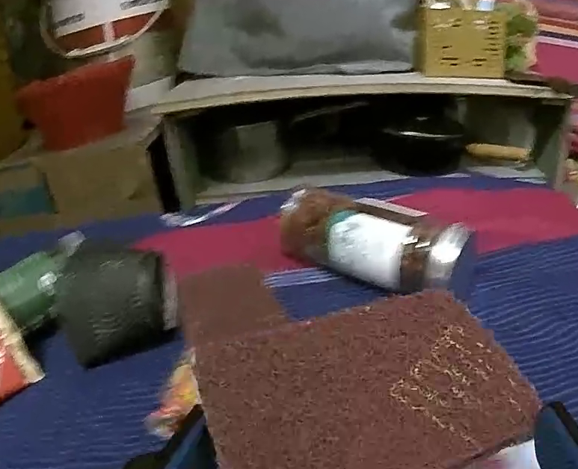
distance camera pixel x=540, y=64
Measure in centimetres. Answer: approx. 109.5 cm
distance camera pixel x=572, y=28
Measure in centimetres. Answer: approx. 104.2 cm
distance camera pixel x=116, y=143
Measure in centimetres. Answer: approx. 70.2 cm
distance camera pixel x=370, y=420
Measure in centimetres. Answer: approx. 9.9 cm
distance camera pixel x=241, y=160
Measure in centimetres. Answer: approx. 90.5 cm
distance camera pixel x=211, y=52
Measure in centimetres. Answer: approx. 91.6 cm
